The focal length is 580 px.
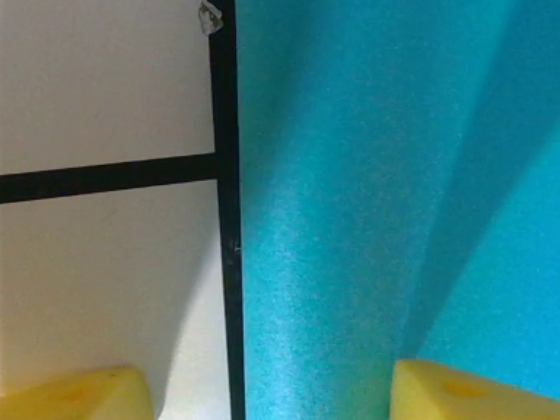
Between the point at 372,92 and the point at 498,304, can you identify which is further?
the point at 498,304

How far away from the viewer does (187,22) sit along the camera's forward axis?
0.250 feet

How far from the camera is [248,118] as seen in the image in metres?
0.08

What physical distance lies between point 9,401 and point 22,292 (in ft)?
0.05

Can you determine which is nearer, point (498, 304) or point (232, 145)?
point (232, 145)

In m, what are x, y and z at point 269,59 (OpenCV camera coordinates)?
(-0.002, -0.021, 0.081)

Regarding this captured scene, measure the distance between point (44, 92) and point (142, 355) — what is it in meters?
0.04

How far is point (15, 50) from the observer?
2.77 inches

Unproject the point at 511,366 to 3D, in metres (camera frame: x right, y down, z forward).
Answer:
(0.044, 0.030, 0.115)

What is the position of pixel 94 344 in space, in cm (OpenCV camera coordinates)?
(-2.8, 2.0, 8.7)

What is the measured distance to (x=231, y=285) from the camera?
0.09 metres

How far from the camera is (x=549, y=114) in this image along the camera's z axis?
9.9cm

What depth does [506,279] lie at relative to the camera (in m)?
0.11

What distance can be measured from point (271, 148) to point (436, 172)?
0.03m

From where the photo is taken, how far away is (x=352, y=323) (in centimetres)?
9.9

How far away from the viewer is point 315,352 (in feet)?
0.32

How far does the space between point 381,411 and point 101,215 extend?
6.2 centimetres

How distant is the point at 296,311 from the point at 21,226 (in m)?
0.04

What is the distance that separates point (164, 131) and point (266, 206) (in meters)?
0.02

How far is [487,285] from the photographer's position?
4.19 inches
